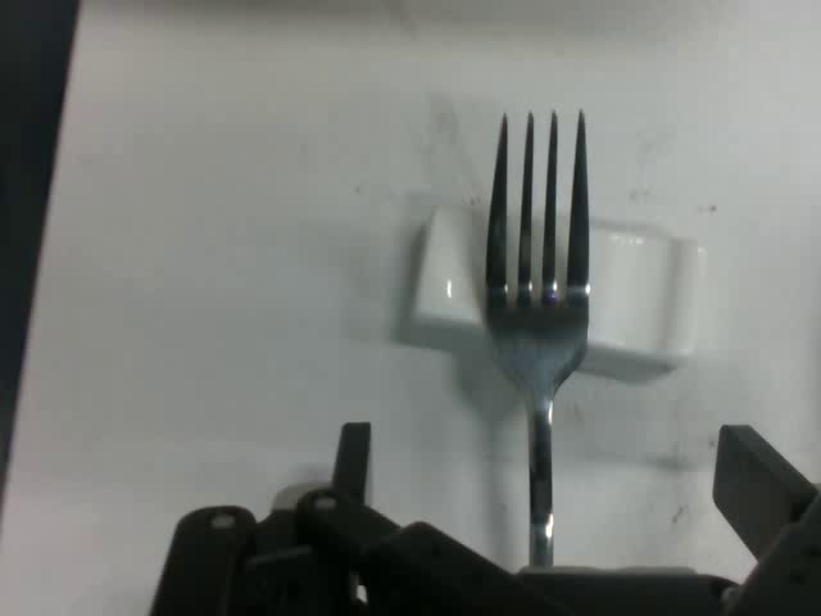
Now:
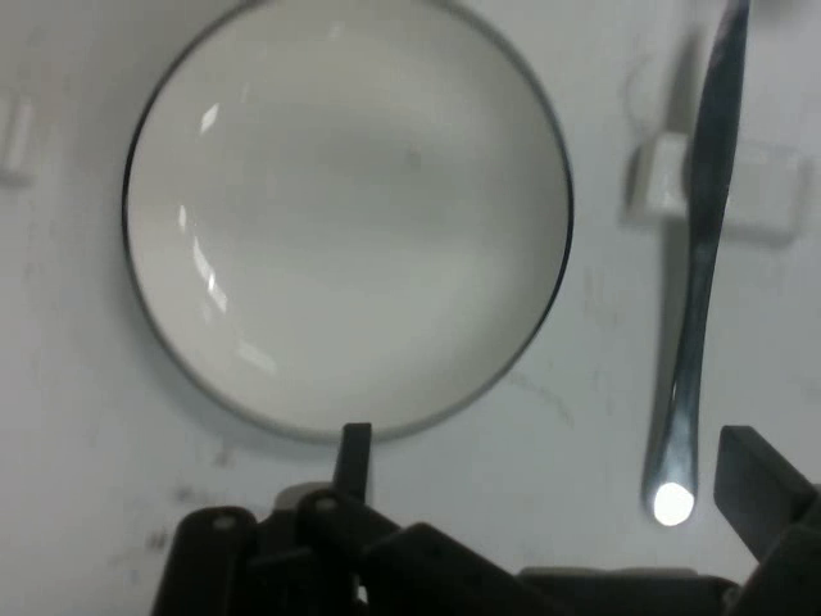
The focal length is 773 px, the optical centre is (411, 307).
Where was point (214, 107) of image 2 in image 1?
out of view
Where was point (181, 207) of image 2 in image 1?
out of view
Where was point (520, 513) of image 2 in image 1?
out of view
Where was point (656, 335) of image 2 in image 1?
out of view
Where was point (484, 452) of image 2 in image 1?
out of view
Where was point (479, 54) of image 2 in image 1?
out of view
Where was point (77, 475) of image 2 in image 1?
out of view
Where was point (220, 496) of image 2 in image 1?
out of view
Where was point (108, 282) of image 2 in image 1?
out of view
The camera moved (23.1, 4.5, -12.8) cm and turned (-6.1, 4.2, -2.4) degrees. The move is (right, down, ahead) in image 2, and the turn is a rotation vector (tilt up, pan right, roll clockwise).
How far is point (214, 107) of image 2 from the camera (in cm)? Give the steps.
Match in image 1: out of view, so can't triangulate
Depth ≈ 32.4 cm
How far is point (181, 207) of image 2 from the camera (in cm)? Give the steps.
Match in image 1: out of view, so can't triangulate
Depth ≈ 32.2 cm
